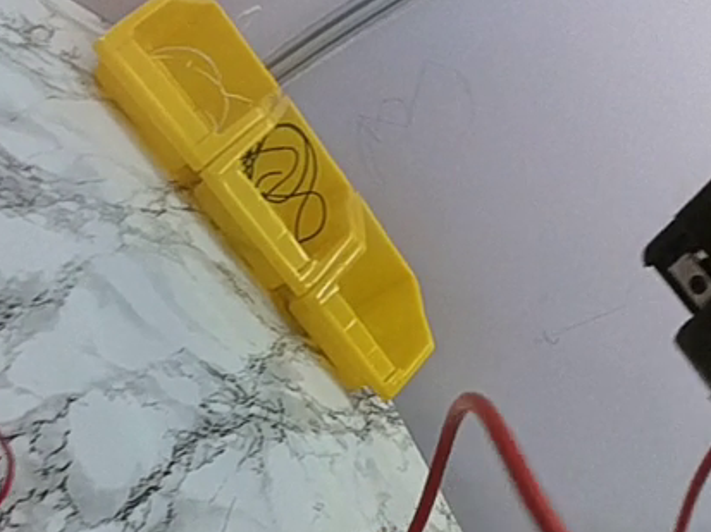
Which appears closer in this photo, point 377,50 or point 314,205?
point 314,205

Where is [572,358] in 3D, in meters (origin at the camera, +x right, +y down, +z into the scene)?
(0.233, 0.097, 0.589)

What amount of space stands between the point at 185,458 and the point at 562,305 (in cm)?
46.0

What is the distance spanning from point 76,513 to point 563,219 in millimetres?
555

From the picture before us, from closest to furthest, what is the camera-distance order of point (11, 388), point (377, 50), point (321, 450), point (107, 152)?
point (11, 388), point (107, 152), point (321, 450), point (377, 50)

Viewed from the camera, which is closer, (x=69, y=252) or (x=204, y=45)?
(x=69, y=252)

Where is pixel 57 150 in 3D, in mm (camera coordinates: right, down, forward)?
(-168, -69, 297)

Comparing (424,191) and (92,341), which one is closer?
(92,341)

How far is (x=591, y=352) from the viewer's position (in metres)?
0.58

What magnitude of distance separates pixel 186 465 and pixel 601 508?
1.639 feet

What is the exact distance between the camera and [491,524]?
59.7 cm

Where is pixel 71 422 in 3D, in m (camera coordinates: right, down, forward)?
(-0.113, 0.060, 0.206)

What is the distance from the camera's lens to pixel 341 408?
1.497ft

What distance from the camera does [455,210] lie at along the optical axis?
0.64m

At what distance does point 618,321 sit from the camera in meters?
0.58

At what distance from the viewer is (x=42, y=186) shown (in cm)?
26.8

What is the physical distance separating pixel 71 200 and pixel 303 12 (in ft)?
1.52

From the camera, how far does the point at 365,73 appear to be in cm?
69.1

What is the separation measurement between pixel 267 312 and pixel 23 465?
0.881 feet

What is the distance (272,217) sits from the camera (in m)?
0.42

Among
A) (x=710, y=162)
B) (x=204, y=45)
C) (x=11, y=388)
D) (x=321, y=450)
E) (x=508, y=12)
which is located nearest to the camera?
(x=11, y=388)

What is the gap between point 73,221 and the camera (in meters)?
0.28

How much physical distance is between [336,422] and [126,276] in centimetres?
20.8
